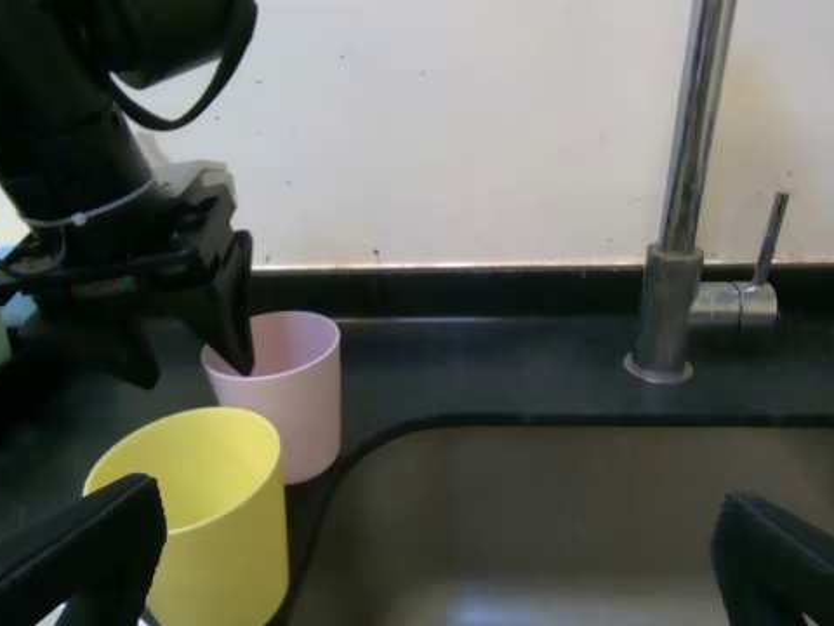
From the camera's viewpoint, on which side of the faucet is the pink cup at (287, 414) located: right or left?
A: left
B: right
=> A
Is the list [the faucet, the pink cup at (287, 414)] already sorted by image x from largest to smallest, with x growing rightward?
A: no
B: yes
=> B
